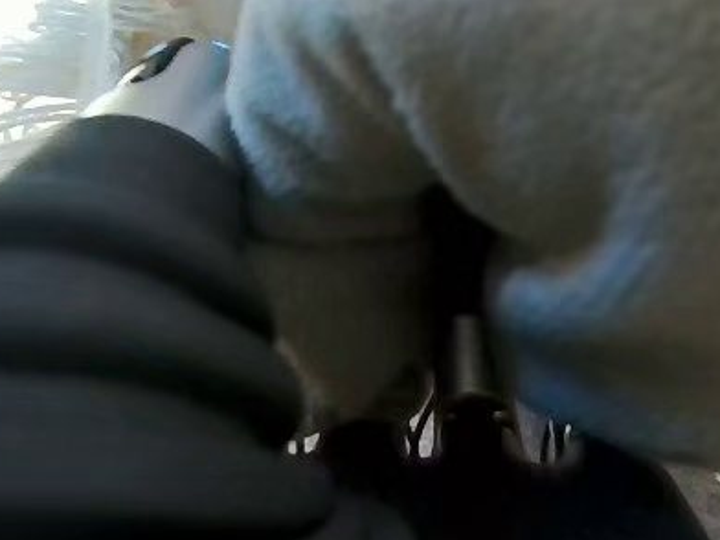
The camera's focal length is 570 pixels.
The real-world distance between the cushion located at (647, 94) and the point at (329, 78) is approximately 3.1cm.
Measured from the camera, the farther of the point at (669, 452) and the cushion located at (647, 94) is the point at (669, 452).
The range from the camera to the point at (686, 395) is 6.9cm.
